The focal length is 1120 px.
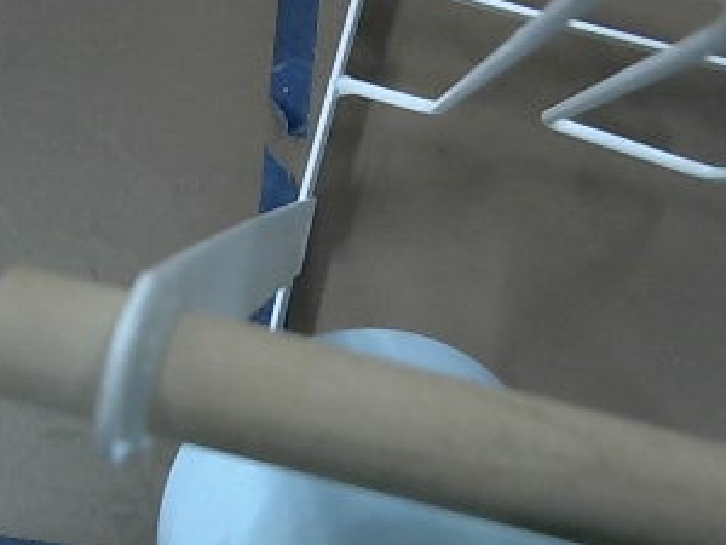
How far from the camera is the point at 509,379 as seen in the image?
0.28 metres

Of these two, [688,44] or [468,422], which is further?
[688,44]

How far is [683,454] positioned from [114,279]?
205 millimetres

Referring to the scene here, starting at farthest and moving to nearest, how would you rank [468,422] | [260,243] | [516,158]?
1. [516,158]
2. [260,243]
3. [468,422]

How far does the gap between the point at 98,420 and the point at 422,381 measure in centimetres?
3.2

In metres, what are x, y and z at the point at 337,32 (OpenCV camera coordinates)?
(-0.006, -0.059, 0.276)

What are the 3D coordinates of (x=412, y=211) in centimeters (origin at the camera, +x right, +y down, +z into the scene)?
(1.2, -1.5, 27.9)

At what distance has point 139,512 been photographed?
295mm

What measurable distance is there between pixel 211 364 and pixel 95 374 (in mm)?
11

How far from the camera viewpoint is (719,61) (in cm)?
26.9

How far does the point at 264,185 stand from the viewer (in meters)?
0.28

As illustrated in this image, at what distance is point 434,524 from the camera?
5.34 inches

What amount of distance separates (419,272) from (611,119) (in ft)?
0.20

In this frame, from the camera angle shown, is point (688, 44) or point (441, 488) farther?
point (688, 44)

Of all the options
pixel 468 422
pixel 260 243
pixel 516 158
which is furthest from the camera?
pixel 516 158

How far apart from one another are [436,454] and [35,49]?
0.693 ft

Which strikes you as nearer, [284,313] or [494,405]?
[494,405]

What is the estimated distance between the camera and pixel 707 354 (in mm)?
278

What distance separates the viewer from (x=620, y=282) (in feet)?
0.91

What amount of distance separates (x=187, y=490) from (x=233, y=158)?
120 mm

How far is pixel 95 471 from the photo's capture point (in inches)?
11.60

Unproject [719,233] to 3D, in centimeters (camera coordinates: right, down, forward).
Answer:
(8.8, -1.0, 27.5)

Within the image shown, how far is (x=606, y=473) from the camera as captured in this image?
105 millimetres
